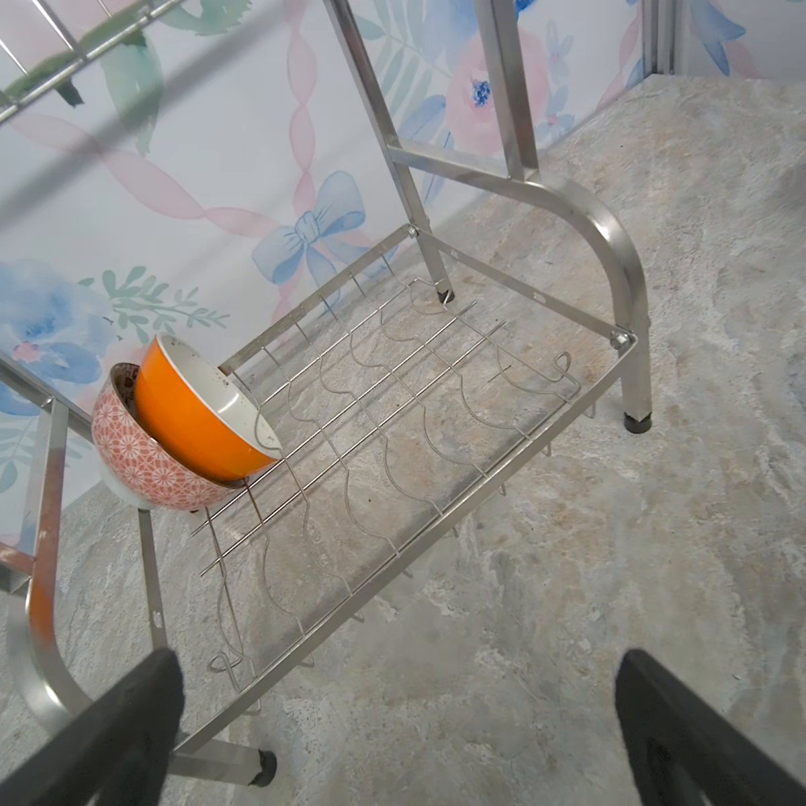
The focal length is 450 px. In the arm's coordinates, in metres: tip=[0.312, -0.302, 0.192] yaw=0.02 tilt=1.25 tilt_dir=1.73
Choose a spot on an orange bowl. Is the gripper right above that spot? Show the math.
Orange bowl: pixel (201, 418)
Spot straight below the gripper: (544, 783)
Error right in the picture ≈ -0.152 m
Error up in the picture ≈ 0.165 m
Picture right, in the arm's axes = (cos(yaw), sin(yaw)) = (cos(0.02), sin(0.02)) = (1.000, 0.020)
Picture up, in the arm's axes = (-sin(yaw), cos(yaw)) = (-0.020, 1.000)
Move = error right × picture right + error up × picture up = -0.152 × (1.000, 0.020) + 0.165 × (-0.020, 1.000) = (-0.155, 0.162) m
New position = tip + move = (0.312, -0.302) + (-0.155, 0.162) = (0.157, -0.140) m
Length of the move = √((-0.155)² + 0.162²) = 0.224 m
Lined up (within 0.02 m)? 0.224 ≥ 0.02, so no
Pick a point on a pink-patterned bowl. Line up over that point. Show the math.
Pink-patterned bowl: pixel (152, 474)
Spot straight below the gripper: (544, 783)
Error right in the picture ≈ -0.191 m
Error up in the picture ≈ 0.144 m
Picture right, in the arm's axes = (cos(yaw), sin(yaw)) = (cos(0.02), sin(0.02)) = (1.000, 0.020)
Picture up, in the arm's axes = (-sin(yaw), cos(yaw)) = (-0.020, 1.000)
Move = error right × picture right + error up × picture up = -0.191 × (1.000, 0.020) + 0.144 × (-0.020, 1.000) = (-0.194, 0.140) m
New position = tip + move = (0.312, -0.302) + (-0.194, 0.140) = (0.118, -0.162) m
Length of the move = √((-0.194)² + 0.140²) = 0.239 m
Lined up already (within 0.02 m)? 0.239 ≥ 0.02, so no
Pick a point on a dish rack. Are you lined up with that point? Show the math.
Dish rack: pixel (407, 407)
Spot straight below the gripper: (544, 783)
Error right in the picture ≈ -0.061 m
Error up in the picture ≈ 0.248 m
Picture right, in the arm's axes = (cos(yaw), sin(yaw)) = (cos(0.02), sin(0.02)) = (1.000, 0.020)
Picture up, in the arm's axes = (-sin(yaw), cos(yaw)) = (-0.020, 1.000)
Move = error right × picture right + error up × picture up = -0.061 × (1.000, 0.020) + 0.248 × (-0.020, 1.000) = (-0.066, 0.247) m
New position = tip + move = (0.312, -0.302) + (-0.066, 0.247) = (0.246, -0.055) m
Length of the move = √((-0.066)² + 0.247²) = 0.256 m
Lined up (within 0.02 m)? 0.256 ≥ 0.02, so no
